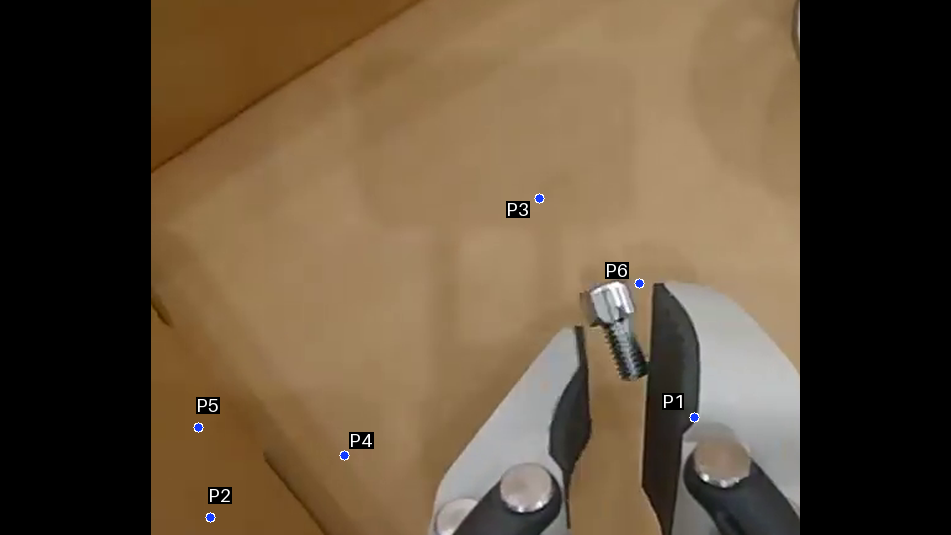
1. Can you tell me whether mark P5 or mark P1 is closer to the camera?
mark P1
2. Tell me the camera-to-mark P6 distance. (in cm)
16.1
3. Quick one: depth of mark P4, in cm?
17.6
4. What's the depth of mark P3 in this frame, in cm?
16.4
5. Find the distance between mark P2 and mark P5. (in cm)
2.5
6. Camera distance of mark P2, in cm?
14.7
